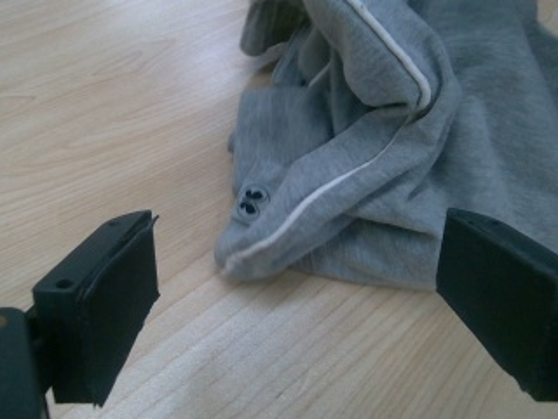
Range to point <105, 77>?
A) 17.0 in
B) 9.2 in
C) 5.0 in
D) 31.3 in
Answer:
B) 9.2 in
In this image, is point <149, 23> over 20 in away from the camera?
A) Yes
B) No
Answer:
B) No
Determine the distance from point <53, 161> to point <149, 23>.
A) 2.6 in
B) 5.3 in
Answer:
B) 5.3 in
For this image, is the camera closer to point <229, 377> or not, when compared with point <251, 126>?
A) No
B) Yes
Answer:
B) Yes
Order point <53, 161> and point <419, 227> by distance to the camera: which is closest?
A) point <419, 227>
B) point <53, 161>
Answer:
A) point <419, 227>
Point <419, 227> to point <251, 126>, how far?
A) 1.8 in
B) 3.8 in
C) 7.9 in
D) 16.4 in
Answer:
B) 3.8 in
